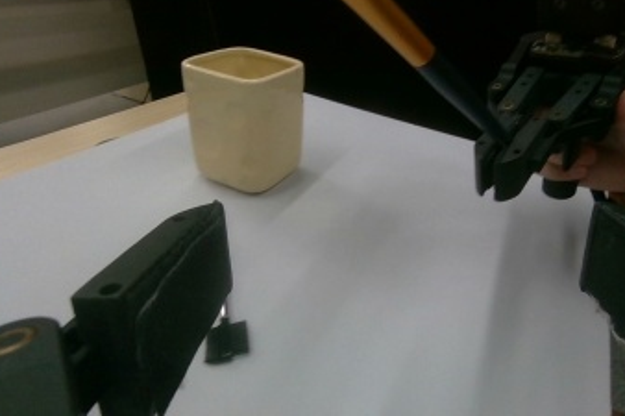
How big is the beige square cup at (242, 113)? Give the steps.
Real size ≈ 13.8 cm
Edges: (242, 48), (242, 191)
Size in the image = 191 − 48 = 143 px
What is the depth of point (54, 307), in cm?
24.9
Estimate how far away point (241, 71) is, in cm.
38.8
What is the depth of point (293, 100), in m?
0.356
